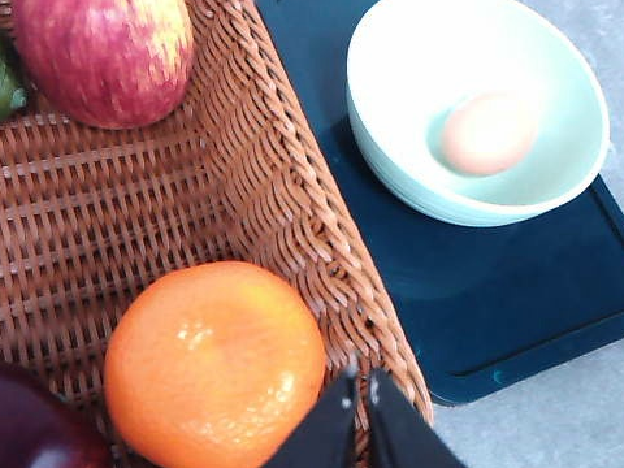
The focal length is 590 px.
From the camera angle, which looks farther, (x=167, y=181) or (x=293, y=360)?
(x=167, y=181)

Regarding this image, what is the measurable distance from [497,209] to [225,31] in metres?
0.149

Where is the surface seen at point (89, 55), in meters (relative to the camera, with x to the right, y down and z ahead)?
(-0.086, -0.069, 0.241)

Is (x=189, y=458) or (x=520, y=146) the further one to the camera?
(x=520, y=146)

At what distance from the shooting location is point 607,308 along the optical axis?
0.314m

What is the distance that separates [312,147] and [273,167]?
0.85 inches

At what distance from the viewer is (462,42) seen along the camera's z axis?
33.8 centimetres

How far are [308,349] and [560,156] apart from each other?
0.184 metres

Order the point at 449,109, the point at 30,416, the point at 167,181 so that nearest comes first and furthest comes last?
the point at 30,416
the point at 167,181
the point at 449,109

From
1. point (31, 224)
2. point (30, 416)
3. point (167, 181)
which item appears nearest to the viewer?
point (30, 416)

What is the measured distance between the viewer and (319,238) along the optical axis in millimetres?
242

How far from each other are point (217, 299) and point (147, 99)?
10.4 centimetres

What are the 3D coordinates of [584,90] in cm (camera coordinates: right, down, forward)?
(14.7, -7.8, 31.1)

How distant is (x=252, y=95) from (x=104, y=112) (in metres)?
0.062

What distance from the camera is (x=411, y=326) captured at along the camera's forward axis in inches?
11.41

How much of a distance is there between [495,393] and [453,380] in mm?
26

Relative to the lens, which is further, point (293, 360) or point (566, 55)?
point (566, 55)

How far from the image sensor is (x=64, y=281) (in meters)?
0.261

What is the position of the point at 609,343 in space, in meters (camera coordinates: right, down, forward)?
(0.162, 0.060, 0.309)

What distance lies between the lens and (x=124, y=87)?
0.253m

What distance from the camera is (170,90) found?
268 mm

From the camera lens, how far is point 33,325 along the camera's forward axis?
0.833 feet

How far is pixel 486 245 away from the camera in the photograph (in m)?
0.320
